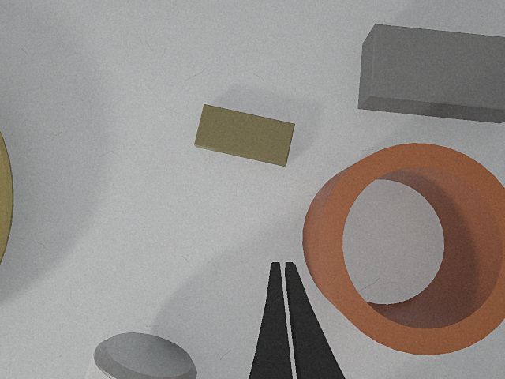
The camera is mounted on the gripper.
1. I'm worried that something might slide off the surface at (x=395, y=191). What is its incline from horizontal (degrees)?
0
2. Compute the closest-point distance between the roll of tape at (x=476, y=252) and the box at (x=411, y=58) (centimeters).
3
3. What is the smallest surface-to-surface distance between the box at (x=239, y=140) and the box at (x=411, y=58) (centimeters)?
4
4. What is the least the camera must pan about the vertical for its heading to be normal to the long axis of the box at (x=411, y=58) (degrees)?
6
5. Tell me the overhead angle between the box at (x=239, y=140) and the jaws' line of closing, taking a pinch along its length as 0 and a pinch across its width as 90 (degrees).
12
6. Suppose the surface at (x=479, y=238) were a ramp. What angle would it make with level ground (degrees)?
90
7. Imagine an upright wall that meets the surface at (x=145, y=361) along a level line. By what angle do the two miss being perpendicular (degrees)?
90
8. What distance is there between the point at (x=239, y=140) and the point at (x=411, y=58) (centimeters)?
11
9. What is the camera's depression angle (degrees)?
84
